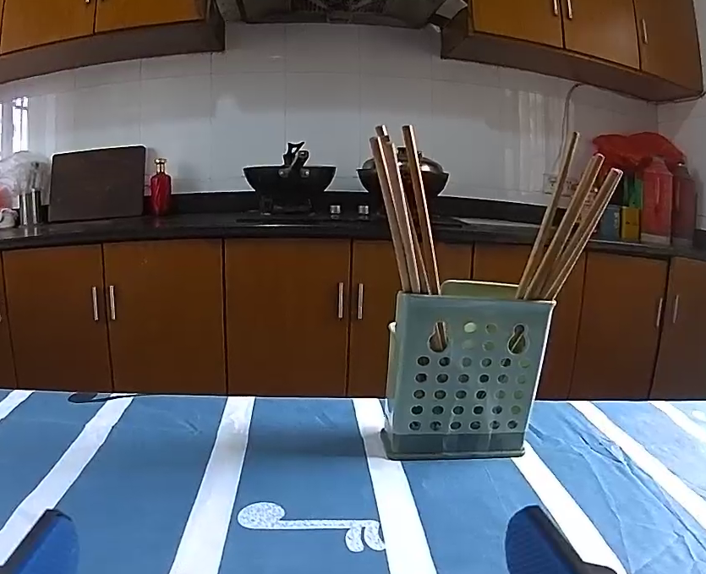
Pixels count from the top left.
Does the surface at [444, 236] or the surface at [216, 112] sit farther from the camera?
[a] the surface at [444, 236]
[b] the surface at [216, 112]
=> b
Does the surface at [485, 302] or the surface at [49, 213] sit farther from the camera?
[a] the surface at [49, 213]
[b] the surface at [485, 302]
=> a
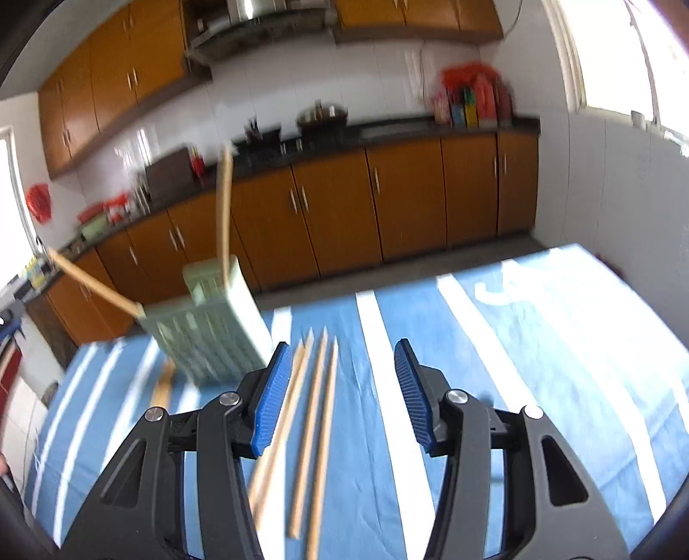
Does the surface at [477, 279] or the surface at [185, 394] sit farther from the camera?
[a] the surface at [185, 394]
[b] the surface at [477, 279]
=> b
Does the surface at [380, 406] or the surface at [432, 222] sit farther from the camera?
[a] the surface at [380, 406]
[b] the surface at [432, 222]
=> b
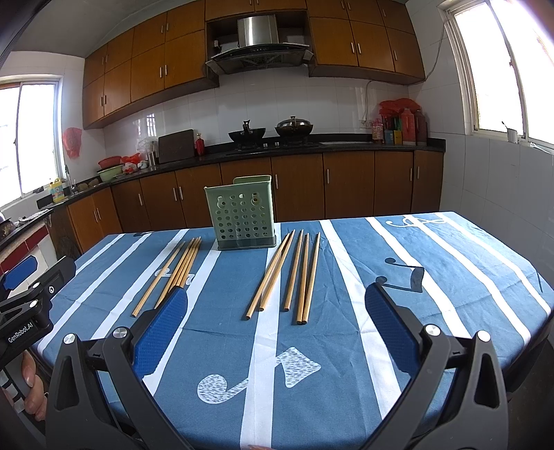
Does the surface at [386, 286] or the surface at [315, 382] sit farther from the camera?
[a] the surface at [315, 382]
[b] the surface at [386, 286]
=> b
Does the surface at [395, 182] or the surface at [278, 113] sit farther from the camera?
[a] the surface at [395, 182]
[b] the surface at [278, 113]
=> b
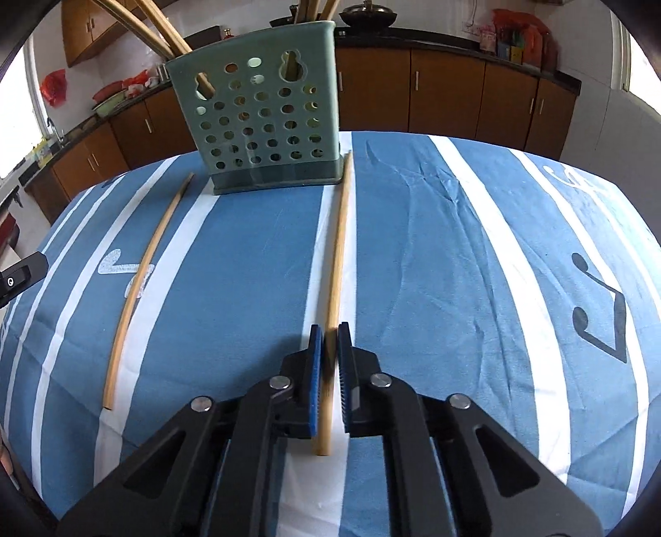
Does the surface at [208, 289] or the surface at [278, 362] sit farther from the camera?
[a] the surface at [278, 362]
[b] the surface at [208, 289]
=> b
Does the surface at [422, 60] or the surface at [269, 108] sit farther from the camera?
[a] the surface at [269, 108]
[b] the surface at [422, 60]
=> b
